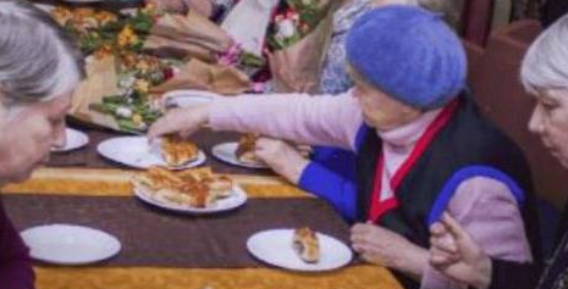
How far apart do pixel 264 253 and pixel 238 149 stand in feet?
2.41

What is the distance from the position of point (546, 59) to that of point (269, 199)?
899 millimetres

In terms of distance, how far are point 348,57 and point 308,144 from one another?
609 mm

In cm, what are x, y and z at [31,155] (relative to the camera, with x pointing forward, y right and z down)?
(160, -39, 2)

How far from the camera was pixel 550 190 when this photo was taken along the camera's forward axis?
3.06 metres

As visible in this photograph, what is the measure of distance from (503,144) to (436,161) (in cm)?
16

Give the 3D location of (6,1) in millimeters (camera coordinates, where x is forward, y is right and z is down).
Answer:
(1584, -429, -221)

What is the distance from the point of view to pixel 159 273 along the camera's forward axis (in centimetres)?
201

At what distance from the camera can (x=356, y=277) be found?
6.93 feet

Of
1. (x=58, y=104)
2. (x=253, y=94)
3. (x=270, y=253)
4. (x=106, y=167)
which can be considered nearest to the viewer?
(x=58, y=104)

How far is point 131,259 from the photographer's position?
81.3 inches

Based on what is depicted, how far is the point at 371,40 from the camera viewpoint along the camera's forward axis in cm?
232

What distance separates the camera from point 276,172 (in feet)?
8.92

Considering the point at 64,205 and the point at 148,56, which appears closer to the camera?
the point at 64,205

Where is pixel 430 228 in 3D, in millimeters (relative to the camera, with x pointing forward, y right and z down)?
(2257, 323, 186)

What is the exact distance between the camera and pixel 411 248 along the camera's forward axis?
224 centimetres

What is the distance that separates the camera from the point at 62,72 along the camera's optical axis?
1.56 m

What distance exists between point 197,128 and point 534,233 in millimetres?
990

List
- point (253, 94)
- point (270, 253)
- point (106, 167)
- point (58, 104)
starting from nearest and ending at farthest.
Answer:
point (58, 104) < point (270, 253) < point (106, 167) < point (253, 94)

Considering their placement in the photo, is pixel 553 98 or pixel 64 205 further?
pixel 64 205

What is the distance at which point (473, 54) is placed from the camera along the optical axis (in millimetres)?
3586

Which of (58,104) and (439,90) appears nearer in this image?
(58,104)

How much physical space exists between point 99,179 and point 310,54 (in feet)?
3.47
